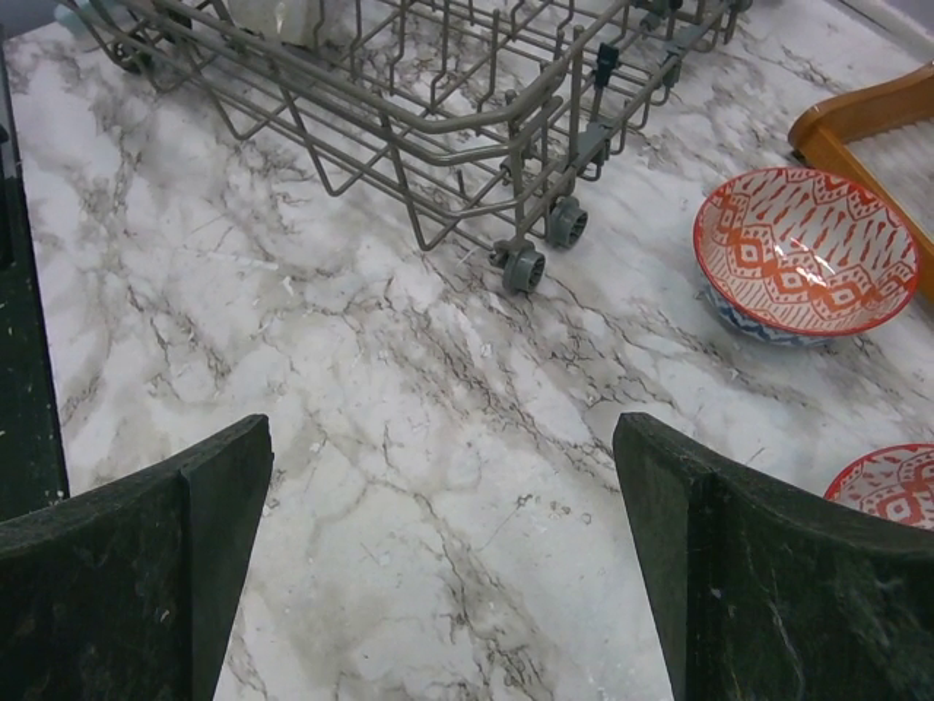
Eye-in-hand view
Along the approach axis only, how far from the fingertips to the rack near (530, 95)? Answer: approx. 0.167 m
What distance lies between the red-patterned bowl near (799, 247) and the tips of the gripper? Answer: approx. 0.319 m
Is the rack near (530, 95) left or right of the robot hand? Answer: right
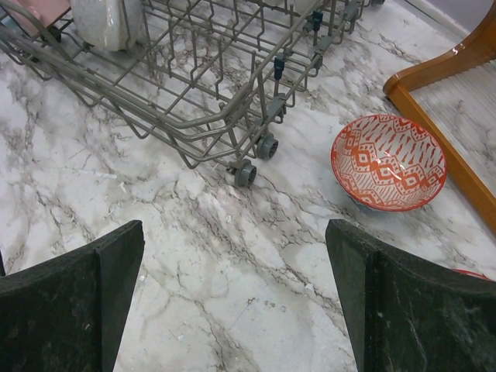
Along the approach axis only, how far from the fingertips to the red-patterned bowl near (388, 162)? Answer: approx. 0.175 m
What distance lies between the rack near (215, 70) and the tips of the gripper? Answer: approx. 0.397 m
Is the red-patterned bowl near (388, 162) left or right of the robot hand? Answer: right
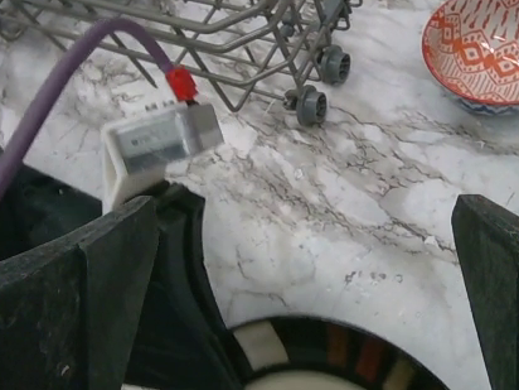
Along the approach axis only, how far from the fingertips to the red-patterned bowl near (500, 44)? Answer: approx. 0.253 m
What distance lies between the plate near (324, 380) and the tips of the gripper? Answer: approx. 0.172 m
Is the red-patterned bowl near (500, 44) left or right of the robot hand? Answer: right
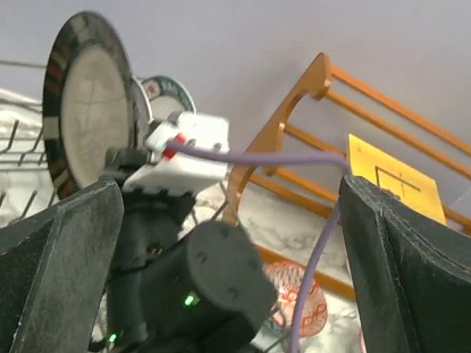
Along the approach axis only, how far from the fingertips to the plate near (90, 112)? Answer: approx. 0.240 m
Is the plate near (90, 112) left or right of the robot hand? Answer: left
